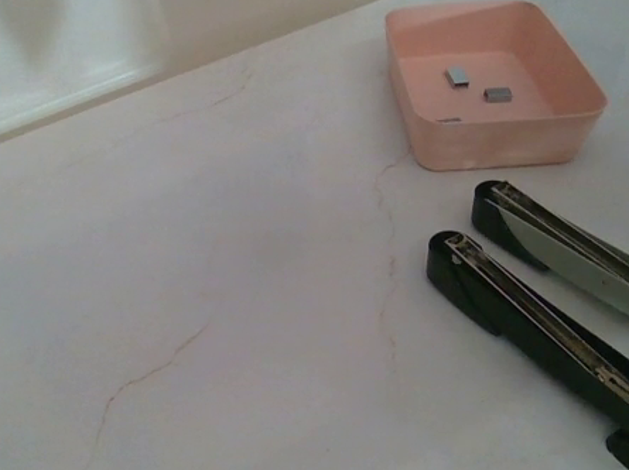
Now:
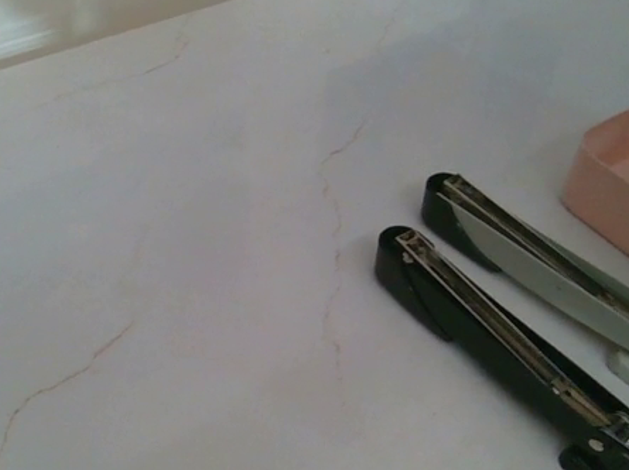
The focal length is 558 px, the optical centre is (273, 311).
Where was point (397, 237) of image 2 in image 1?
[446, 241]
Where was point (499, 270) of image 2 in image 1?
[548, 269]
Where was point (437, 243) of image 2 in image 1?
[486, 245]
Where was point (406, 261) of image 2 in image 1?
[455, 263]
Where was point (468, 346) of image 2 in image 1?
[516, 339]
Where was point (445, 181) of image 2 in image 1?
[493, 188]
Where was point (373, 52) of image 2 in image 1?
[425, 72]
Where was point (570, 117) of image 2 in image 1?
[622, 121]
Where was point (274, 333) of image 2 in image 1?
[335, 331]
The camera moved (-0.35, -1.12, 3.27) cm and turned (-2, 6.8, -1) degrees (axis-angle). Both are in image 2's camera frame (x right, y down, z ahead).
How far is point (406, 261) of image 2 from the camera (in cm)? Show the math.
Match in image 1: (455, 263)
Lens distortion: small
Corrected for the turn = (455, 263) rotated by (2, -6.8, 1) degrees = (386, 248)
Shift in x = 386 − 406 = -20 px
Pixels from centre = 386 − 273 = 113 px
Depth = (focal length × move right − pixels from centre × move ahead) ÷ shift = (558 × (-0.35) − 113 × 3.27) ÷ (-20) = (-195.3 − 369.51) ÷ (-20) = -564.81 ÷ (-20) = 28.2 cm
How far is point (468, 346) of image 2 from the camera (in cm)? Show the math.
Match in image 1: (516, 339)
Lens distortion: small
Corrected for the turn = (516, 339) rotated by (2, -6.8, 1) degrees = (440, 322)
Shift in x = 440 − 468 = -28 px
Pixels from centre = 440 − 273 = 167 px
Depth = (focal length × move right − pixels from centre × move ahead) ÷ shift = (558 × (-0.35) − 167 × 3.27) ÷ (-28) = (-195.3 − 546.09) ÷ (-28) = -741.39 ÷ (-28) = 26.5 cm
